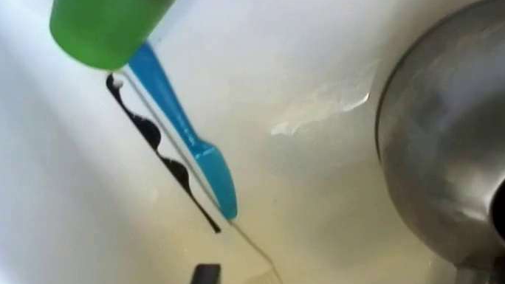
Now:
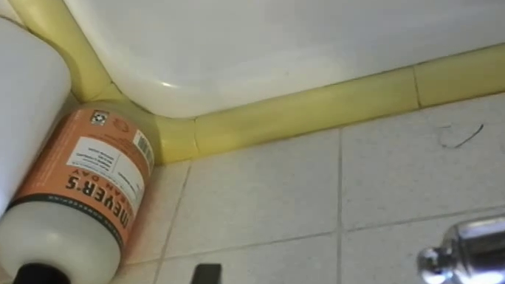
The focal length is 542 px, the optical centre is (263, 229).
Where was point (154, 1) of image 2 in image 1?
out of view
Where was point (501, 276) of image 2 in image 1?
moved
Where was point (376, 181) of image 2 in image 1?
out of view
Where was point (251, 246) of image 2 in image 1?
out of view
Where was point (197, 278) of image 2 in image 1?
on the gripper
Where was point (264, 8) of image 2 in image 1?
out of view
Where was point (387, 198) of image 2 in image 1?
out of view
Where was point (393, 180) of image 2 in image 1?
out of view
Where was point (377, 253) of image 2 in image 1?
out of view
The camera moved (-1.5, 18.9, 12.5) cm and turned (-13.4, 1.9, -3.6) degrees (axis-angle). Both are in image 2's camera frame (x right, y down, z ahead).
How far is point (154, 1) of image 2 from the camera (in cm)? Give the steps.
Same point in image 1: out of view, so can't triangulate
Estimated depth: about 34.3 cm
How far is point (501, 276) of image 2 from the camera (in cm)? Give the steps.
Same point in image 1: it moved, so can't triangulate
Estimated depth: about 14.3 cm
